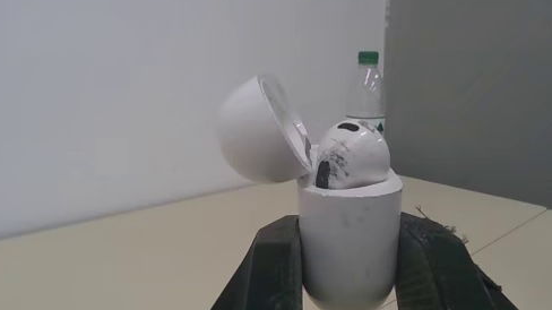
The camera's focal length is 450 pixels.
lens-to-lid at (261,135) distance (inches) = 3.0
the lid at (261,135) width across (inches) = 0.6
